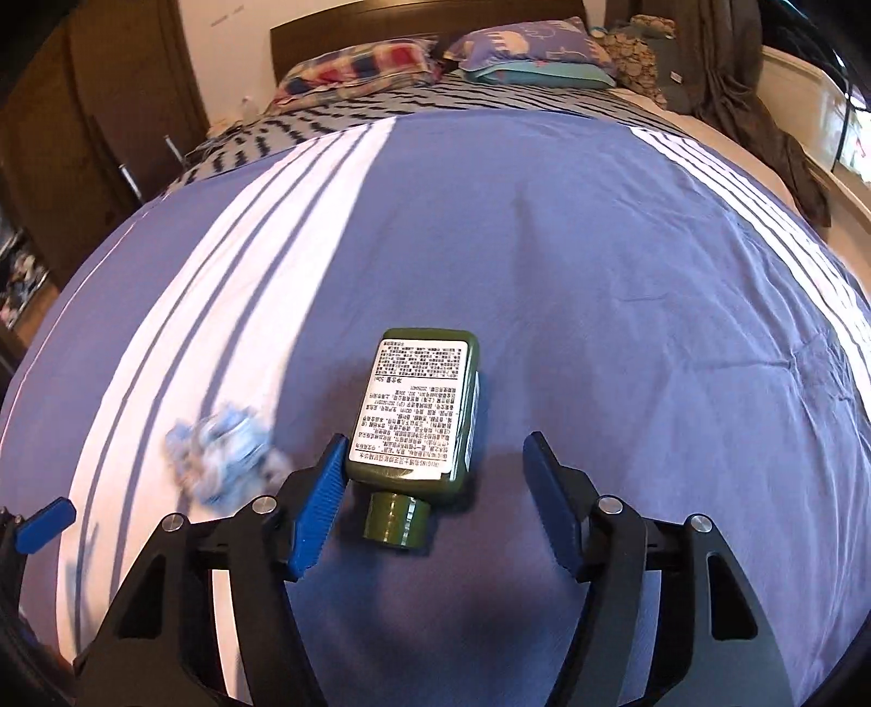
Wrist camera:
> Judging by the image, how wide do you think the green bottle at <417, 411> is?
I'd say 3.9 centimeters.
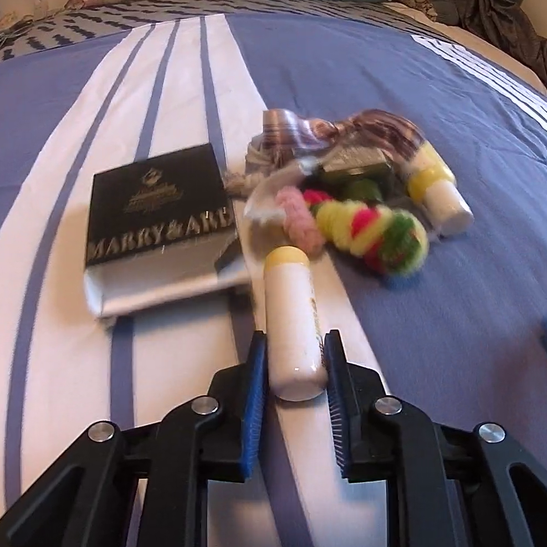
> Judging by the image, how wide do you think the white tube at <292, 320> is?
I'd say 1.9 centimeters.
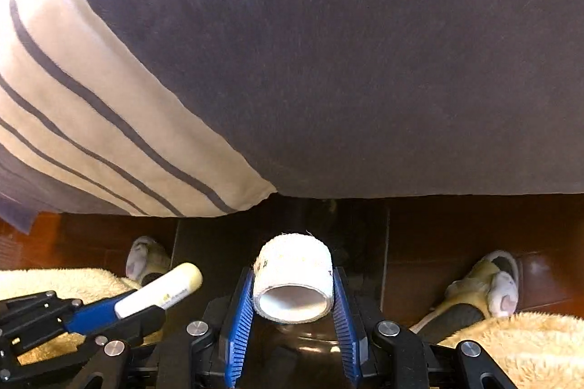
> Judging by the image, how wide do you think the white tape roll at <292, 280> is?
I'd say 3.1 centimeters.
